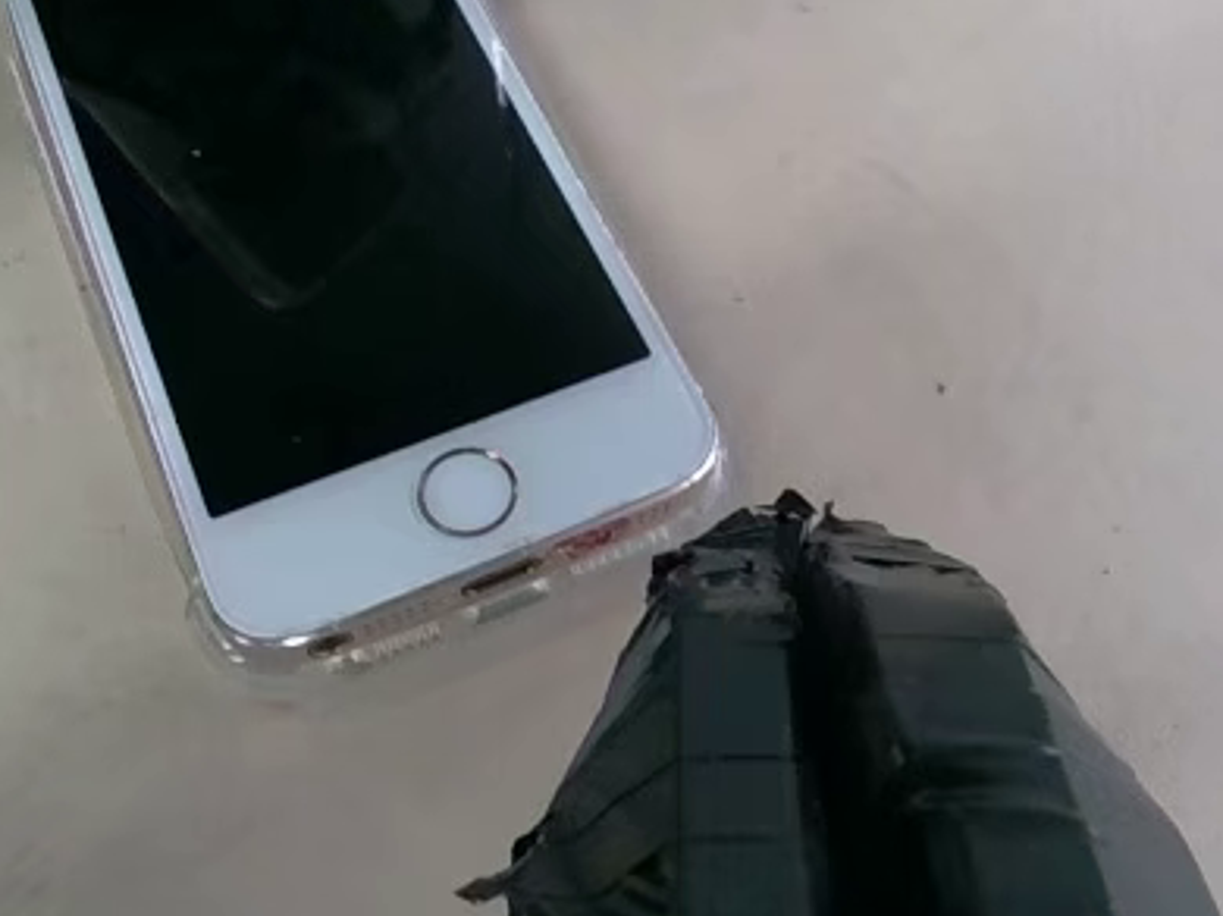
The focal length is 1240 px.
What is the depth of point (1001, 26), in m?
0.183
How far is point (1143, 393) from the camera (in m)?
0.156
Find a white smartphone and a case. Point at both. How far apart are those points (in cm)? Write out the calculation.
White smartphone: pixel (409, 387), depth ≈ 13.9 cm
Case: pixel (522, 581), depth ≈ 13.7 cm
Offset in the image plane ≈ 2.5 cm
Depth offset = 13.9 - 13.7 = 0.2 cm
Total distance = √(offset in the image plane² + depth offset²) = √(2.5² + 0.2²) = 2.5 cm
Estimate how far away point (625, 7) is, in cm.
17.8
